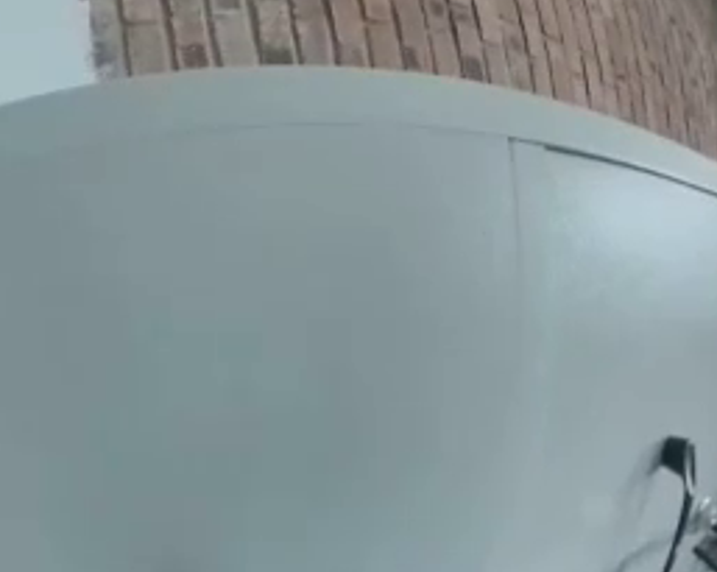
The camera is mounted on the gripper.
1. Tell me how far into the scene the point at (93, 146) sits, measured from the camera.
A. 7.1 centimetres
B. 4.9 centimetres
A.
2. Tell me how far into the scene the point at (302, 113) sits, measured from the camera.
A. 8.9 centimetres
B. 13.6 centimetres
A.
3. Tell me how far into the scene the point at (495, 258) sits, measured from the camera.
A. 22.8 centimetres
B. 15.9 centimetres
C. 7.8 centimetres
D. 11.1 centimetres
D.
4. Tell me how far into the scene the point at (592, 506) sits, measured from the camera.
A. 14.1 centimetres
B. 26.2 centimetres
A.
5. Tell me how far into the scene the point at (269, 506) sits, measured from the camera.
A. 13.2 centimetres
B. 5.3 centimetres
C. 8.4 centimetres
C.
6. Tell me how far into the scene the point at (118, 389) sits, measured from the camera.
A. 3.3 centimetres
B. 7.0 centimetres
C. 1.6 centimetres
B.
